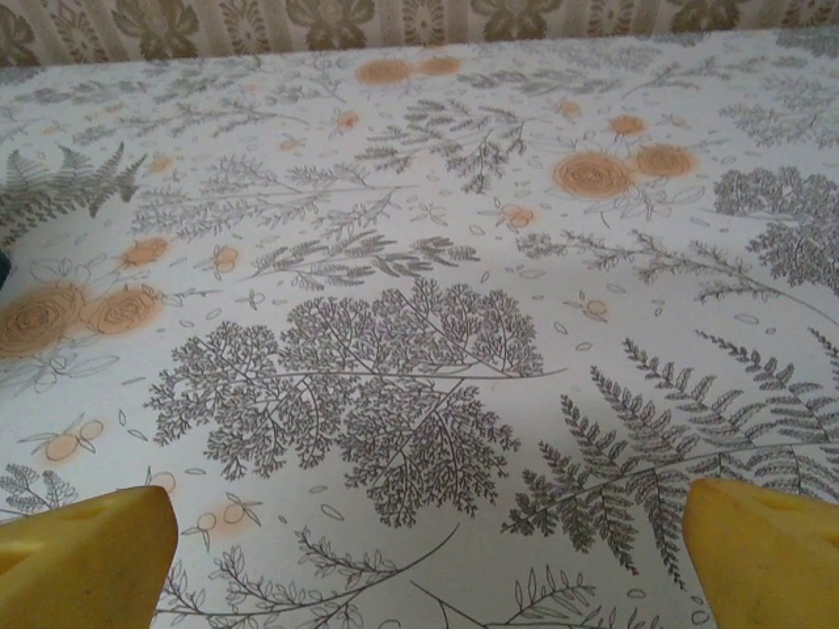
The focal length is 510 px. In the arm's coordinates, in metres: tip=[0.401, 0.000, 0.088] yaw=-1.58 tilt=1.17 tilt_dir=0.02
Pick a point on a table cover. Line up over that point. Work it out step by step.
Table cover: at (426, 317)
Going straight down, the gripper lands at: (447, 605)
Gap right in the picture ≈ -0.003 m
Gap up in the picture ≈ 0.109 m
Picture right, in the arm's axes = (cos(yaw), sin(yaw)) = (cos(-1.58), sin(-1.58)) = (-0.009, -1.000)
Picture up, in the arm's axes = (-sin(yaw), cos(yaw)) = (1.000, -0.009)
Move = gap right × picture right + gap up × picture up = -0.003 × (-0.009, -1.000) + 0.109 × (1.000, -0.009) = (0.109, 0.002) m
New position = tip + move = (0.401, 0.000) + (0.109, 0.002) = (0.510, 0.002) m
Distance to move = √(0.109² + 0.002²) = 0.109 m
Already lined up (within 0.02 m)? 0.109 ≥ 0.02, so no
